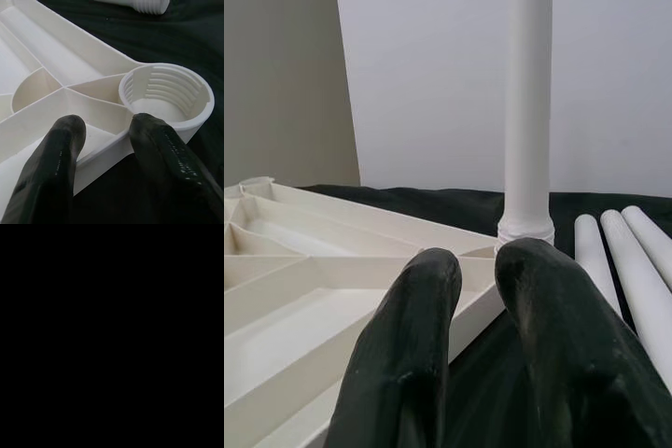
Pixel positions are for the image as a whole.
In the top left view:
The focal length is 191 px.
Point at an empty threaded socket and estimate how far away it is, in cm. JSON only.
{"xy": [167, 98], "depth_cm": 13.3}
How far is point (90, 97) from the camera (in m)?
0.122
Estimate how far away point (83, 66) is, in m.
0.179
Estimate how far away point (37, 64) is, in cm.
15.7
